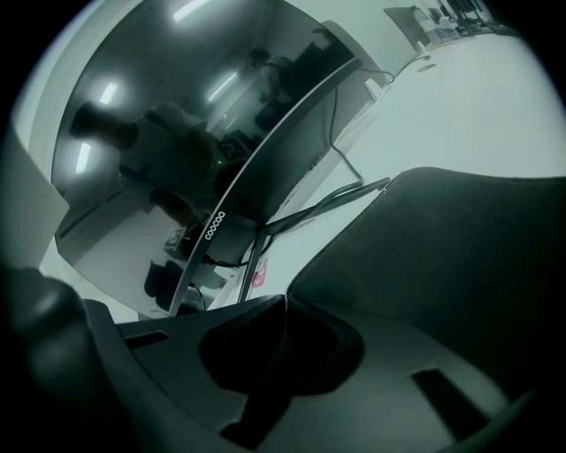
- Need the farther of pixel <370, 113> and pixel <182, 266> from the camera.
- pixel <370, 113>
- need distance pixel <232, 200> to pixel <286, 224>
- roughly 9.4 cm
- Now find how far pixel <370, 113> is from pixel <182, 266>.
- roughly 46.6 cm
- Depth estimate for pixel <310, 210>, please.
- roughly 17.4 cm
- Estimate the camera's range to pixel <373, 150>.
- roughly 16.3 cm
- Need the closer of pixel <232, 200> and pixel <286, 224> to the camera.
- pixel <232, 200>
- Range to pixel <230, 201>?
- roughly 14.5 cm
- If you measured straight from pixel <230, 201> to pixel <310, 210> with a ruler, what would you get?
- roughly 10.0 cm
